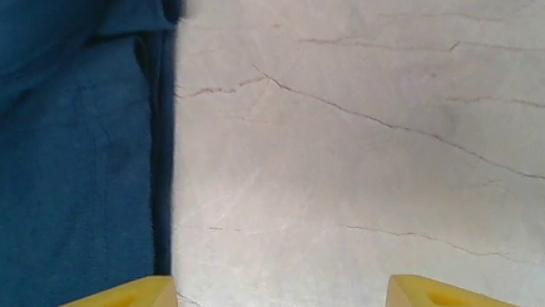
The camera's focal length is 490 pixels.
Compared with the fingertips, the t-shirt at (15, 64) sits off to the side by 9.1 centimetres left.
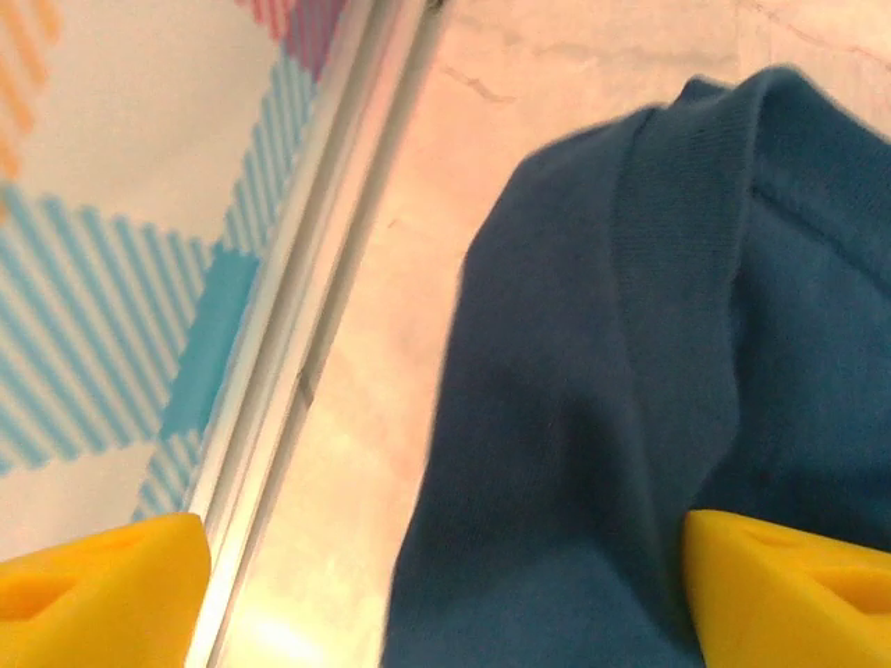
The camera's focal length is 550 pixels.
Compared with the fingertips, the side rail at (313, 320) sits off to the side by 4.8 centimetres left.
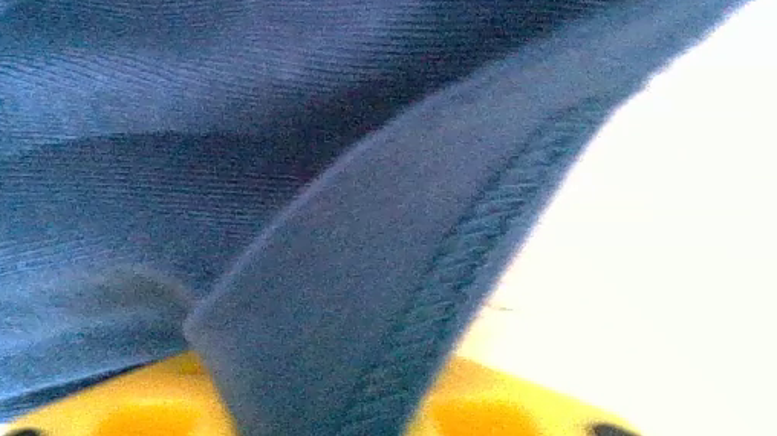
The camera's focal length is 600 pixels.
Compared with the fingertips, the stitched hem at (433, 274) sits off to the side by 1.3 centimetres right.
